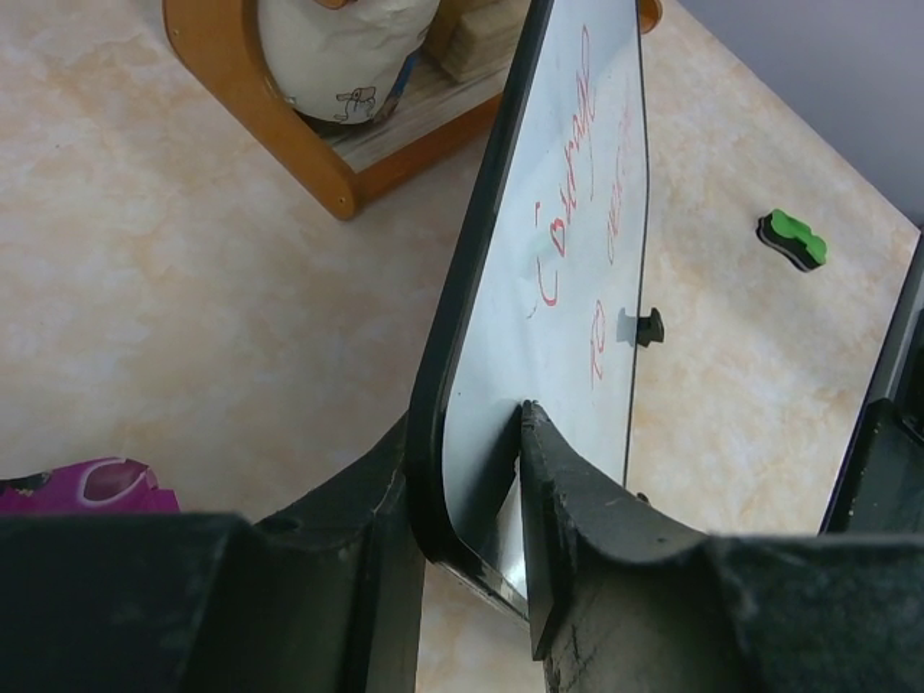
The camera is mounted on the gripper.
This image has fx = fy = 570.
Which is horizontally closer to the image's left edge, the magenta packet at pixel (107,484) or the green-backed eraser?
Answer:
the magenta packet
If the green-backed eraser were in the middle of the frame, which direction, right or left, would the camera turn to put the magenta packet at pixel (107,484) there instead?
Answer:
left
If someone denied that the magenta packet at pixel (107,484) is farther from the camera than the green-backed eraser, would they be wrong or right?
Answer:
right
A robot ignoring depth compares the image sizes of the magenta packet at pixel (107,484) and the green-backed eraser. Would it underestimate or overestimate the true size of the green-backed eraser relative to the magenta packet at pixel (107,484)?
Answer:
underestimate
